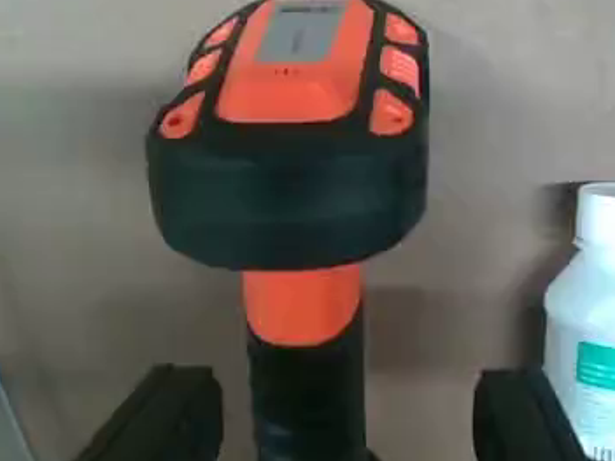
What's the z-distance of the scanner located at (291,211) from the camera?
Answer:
Approx. 145 mm.
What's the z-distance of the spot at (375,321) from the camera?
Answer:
Approx. 252 mm.
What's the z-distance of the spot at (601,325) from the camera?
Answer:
Approx. 201 mm.
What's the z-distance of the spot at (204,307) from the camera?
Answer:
Approx. 259 mm.
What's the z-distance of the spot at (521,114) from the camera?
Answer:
Approx. 226 mm.
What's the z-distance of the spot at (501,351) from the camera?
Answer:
Approx. 249 mm.
